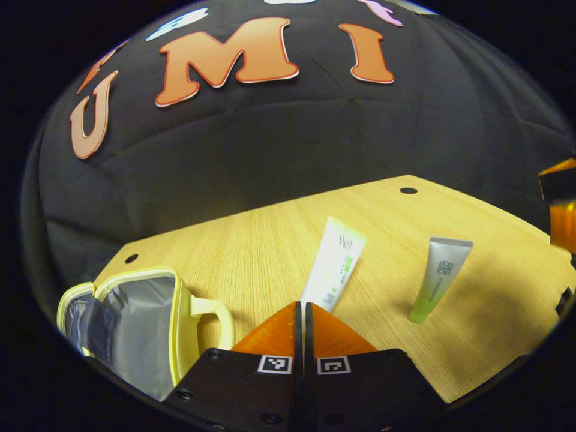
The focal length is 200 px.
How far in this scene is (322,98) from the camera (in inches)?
18.07

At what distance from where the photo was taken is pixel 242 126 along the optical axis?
1.485 feet

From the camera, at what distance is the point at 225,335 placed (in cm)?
15.0

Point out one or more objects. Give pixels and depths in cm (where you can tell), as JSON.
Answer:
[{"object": "large white-and-green tube", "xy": [335, 261]}, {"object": "wooden table", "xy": [257, 251], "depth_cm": 38.8}, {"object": "small green-capped tube", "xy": [440, 276], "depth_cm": 11.8}, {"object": "pale yellow suitcase", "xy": [144, 324]}]

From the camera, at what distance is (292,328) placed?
9.7cm

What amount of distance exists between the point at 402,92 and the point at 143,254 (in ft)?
3.469

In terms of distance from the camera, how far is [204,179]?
1.665 feet

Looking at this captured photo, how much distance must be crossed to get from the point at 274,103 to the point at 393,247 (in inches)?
19.26

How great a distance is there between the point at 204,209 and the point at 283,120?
377 mm

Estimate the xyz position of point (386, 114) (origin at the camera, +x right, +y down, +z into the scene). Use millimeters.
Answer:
(321, -393, 498)

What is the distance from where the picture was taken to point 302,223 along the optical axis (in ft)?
1.503

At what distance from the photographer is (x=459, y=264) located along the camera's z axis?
0.104 m

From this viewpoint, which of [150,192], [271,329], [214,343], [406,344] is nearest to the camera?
[271,329]

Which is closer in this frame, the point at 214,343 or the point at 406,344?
the point at 406,344

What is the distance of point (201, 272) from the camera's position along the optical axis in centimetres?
35.3

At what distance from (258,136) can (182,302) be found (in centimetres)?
46.7

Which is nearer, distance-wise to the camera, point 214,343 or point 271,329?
point 271,329

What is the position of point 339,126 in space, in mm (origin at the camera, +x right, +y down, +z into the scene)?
(148, -305, 505)
